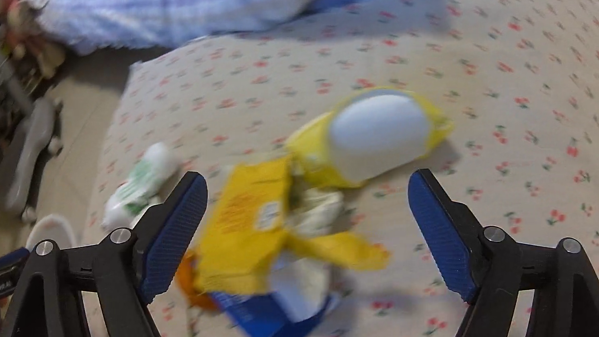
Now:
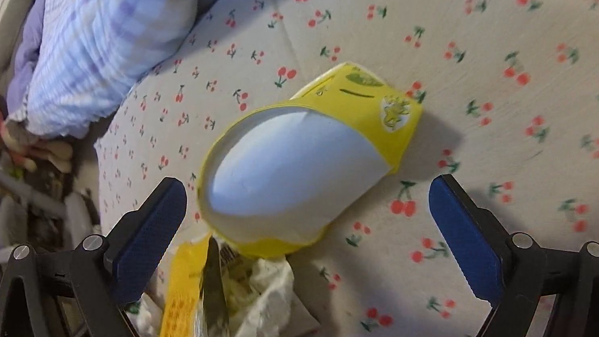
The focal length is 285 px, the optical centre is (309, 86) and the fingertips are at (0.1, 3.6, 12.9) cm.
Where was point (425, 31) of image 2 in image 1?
[458, 96]
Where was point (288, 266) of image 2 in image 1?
[340, 194]
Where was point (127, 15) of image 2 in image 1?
out of view
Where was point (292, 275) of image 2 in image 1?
[342, 200]
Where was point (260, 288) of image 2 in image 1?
[311, 205]
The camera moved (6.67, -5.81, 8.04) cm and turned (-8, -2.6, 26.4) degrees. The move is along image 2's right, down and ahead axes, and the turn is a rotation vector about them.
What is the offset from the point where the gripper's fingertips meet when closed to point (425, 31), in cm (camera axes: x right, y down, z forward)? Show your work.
Match in image 1: (458, 96)
Lens distortion: too large to triangulate
Depth by eye ≈ 15.2 cm
Right of the camera ≈ 6.7 cm
Down from the camera ≈ -3.2 cm
Offset = (right, down, depth) - fingertips = (6.7, -3.2, 15.2) - (0.1, 3.6, 12.9) = (6.6, -6.8, 2.3) cm
Would the fingertips close on that exact spot? no
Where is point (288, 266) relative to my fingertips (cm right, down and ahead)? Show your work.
Match in image 1: (340, 194)
Lens distortion: too large to triangulate
Depth by eye ≈ 12.5 cm
Right of the camera ≈ -1.1 cm
Down from the camera ≈ 9.3 cm
Offset = (right, down, depth) - fingertips = (-1.1, 9.3, 12.5) - (0.1, 3.6, 12.9) = (-1.2, 5.7, -0.4) cm
Would the fingertips close on that exact spot? no
